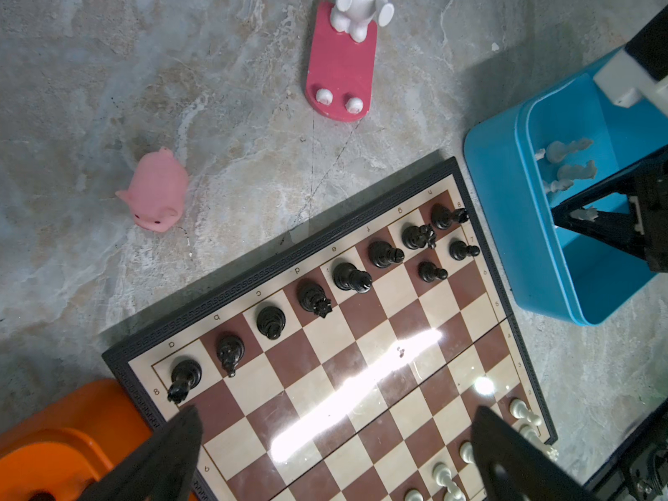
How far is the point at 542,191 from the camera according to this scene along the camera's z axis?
0.679 ft

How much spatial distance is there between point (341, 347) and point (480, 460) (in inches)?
5.26

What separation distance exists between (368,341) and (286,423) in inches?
3.23

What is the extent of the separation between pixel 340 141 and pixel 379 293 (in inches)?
4.60

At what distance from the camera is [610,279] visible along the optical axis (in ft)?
0.893

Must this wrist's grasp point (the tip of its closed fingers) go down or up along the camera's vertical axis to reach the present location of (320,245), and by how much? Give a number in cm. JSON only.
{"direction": "up", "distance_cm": 5.7}

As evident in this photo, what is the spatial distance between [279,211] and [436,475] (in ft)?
0.806

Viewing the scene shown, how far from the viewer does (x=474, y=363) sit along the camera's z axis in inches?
9.76

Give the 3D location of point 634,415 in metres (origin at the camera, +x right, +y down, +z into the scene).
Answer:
(0.368, 0.189, 0.337)

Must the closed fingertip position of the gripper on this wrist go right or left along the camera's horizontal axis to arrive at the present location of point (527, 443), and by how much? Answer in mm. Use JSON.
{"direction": "right", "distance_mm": 52}

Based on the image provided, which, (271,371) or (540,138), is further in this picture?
(540,138)

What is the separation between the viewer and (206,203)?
0.201 meters

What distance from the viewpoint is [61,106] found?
0.177 m

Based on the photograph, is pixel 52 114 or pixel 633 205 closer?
pixel 52 114

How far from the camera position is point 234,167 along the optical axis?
205 mm

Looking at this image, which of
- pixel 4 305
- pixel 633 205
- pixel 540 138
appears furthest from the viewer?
pixel 540 138

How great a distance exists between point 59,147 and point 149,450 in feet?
0.637

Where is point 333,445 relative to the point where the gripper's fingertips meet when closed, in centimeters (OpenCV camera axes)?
(-0.1, 8.7, 12.1)

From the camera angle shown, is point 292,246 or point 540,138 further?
point 540,138

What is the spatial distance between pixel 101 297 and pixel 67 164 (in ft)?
0.262

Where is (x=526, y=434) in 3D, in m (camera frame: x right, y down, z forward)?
(0.182, 0.162, 0.260)

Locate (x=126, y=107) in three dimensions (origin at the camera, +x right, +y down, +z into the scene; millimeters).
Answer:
(-135, -87, 186)

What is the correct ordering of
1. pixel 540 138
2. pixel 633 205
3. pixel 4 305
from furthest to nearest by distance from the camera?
pixel 540 138
pixel 633 205
pixel 4 305

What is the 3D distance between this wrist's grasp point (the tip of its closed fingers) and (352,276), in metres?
0.105

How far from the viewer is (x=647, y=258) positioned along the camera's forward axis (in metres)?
0.194

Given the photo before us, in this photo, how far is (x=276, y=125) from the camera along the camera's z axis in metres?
0.212

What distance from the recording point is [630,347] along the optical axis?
0.331 m
